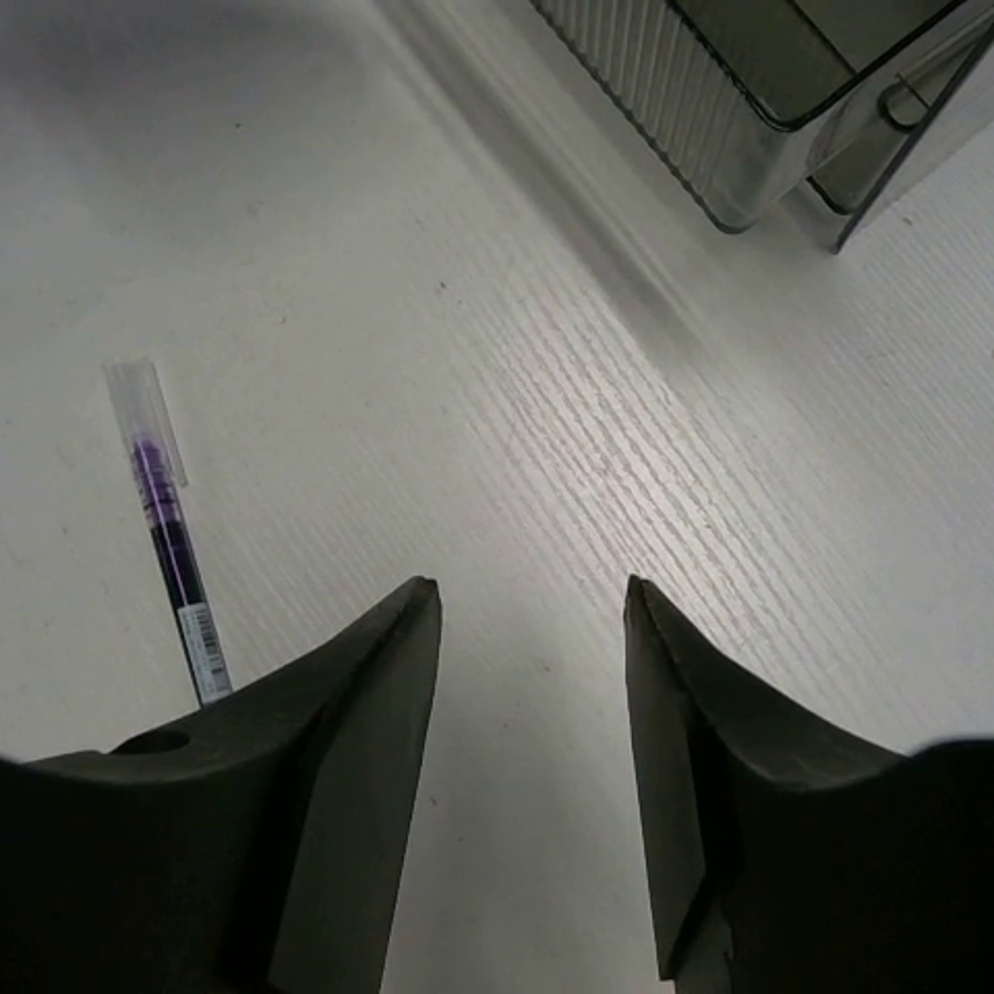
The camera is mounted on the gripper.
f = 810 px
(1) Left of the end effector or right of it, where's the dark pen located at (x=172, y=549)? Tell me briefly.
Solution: To center on the dark pen located at (x=172, y=549), the arm must translate left.
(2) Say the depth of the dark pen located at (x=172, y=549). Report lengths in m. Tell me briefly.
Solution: The dark pen located at (x=172, y=549) is at a depth of 0.249m.
